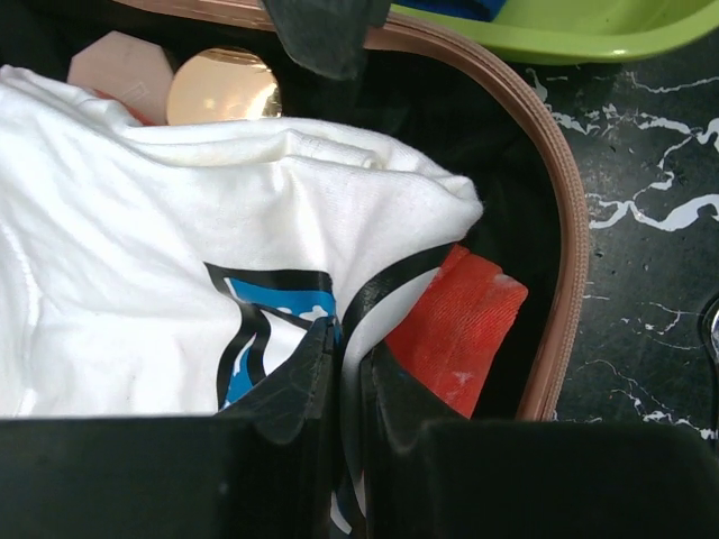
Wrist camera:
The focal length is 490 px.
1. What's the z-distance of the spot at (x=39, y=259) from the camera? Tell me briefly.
Somewhere near 21.5 centimeters.
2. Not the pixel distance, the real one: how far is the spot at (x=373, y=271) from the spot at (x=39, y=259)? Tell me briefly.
Around 18.0 centimeters, point to point.
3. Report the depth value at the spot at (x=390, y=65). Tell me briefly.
Around 20.1 centimeters.
